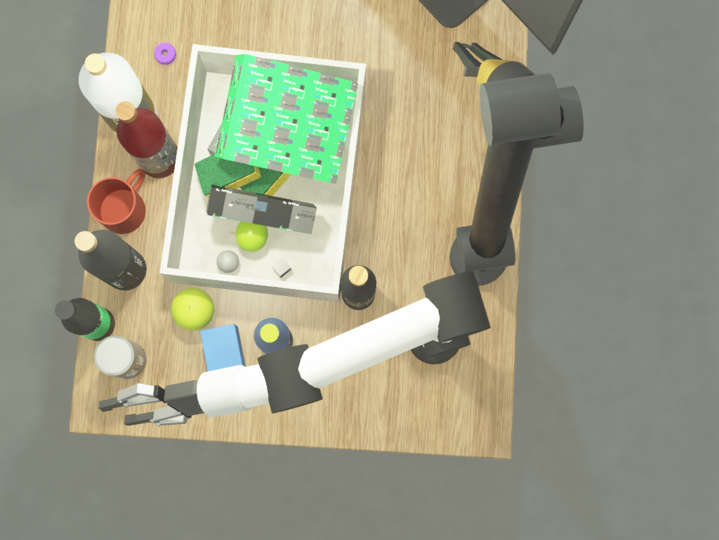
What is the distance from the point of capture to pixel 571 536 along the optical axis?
2.690m

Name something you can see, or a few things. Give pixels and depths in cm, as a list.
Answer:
- sponge (224, 174): 193.0 cm
- cube (281, 267): 198.7 cm

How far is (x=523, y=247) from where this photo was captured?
9.151 ft

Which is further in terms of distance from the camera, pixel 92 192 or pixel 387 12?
pixel 387 12

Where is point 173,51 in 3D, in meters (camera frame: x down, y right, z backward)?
(-0.396, -0.338, -2.057)

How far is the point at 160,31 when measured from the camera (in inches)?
81.78

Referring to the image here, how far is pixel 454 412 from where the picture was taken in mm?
1978

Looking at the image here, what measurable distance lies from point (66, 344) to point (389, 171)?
110.8cm

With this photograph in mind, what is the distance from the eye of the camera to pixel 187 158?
1.965 meters

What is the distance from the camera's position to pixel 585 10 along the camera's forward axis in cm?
287.7

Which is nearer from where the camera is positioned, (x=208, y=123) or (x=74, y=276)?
(x=208, y=123)

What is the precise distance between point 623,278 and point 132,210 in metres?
1.340

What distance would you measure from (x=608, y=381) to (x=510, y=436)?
0.842 meters

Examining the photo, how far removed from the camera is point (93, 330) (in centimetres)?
187.9

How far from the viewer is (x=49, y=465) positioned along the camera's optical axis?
2.714 metres

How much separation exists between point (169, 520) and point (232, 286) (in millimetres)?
959

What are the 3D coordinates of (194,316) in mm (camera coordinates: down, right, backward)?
(79, -283, -1936)

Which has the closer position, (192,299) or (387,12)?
(192,299)
